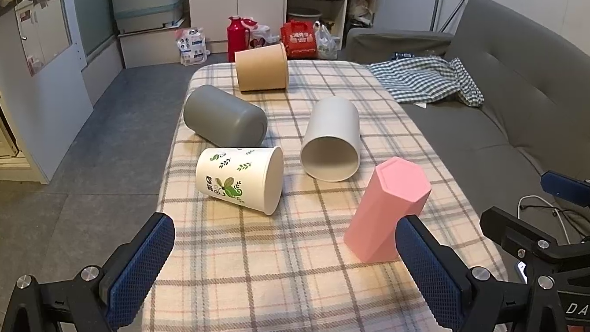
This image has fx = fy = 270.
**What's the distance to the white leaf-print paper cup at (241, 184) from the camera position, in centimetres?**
25.6 cm

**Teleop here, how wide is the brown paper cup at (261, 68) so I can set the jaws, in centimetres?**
8.7 cm

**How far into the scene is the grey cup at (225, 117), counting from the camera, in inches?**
12.9 in

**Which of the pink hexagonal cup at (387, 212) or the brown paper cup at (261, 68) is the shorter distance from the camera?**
the pink hexagonal cup

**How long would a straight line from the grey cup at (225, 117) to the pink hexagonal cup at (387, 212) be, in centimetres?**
21.6 cm

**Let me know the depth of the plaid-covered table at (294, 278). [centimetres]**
23.2 cm

